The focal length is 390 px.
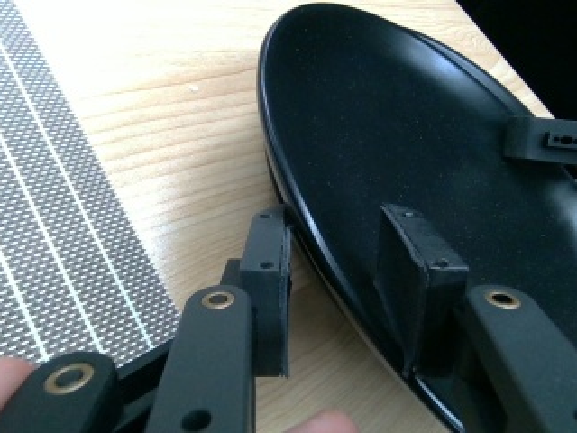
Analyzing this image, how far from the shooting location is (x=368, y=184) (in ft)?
0.559

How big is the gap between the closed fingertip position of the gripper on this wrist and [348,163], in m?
0.065

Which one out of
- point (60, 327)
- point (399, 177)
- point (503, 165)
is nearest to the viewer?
point (60, 327)

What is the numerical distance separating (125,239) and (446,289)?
0.107 meters

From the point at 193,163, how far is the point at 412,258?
0.113 metres

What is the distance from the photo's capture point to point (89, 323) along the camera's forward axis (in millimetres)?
118

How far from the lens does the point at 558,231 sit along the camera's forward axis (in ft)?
0.687

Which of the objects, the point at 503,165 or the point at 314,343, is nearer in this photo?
the point at 314,343

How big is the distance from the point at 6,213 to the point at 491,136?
232mm

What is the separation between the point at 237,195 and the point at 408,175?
3.27 inches

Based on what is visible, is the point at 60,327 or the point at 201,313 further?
the point at 60,327

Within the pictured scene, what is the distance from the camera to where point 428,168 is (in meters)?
0.199

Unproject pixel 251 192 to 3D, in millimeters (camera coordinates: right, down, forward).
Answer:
(-16, -11, 173)

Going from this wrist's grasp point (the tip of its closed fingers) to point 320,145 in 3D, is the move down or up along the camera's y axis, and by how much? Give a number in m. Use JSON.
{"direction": "up", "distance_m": 0.037}

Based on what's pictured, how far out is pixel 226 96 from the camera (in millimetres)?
195

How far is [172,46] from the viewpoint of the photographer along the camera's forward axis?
0.638ft

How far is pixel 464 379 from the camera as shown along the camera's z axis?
0.232 feet

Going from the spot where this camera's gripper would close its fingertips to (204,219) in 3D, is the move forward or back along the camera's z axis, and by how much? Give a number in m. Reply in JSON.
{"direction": "forward", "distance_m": 0.043}

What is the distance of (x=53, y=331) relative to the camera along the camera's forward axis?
0.371ft

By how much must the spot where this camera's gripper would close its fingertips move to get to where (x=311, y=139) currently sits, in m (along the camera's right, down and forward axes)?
(-0.004, -0.039, 0.047)

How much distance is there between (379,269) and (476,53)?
15.63 inches

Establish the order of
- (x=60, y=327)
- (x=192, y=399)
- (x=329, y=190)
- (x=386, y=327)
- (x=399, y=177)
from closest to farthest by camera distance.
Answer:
(x=192, y=399) → (x=386, y=327) → (x=60, y=327) → (x=329, y=190) → (x=399, y=177)

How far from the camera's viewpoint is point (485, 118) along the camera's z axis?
0.223 m

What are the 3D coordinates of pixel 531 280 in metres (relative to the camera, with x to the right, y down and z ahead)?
(0.120, 0.032, 0.188)

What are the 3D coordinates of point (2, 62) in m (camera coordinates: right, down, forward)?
(-0.105, -0.057, 0.147)
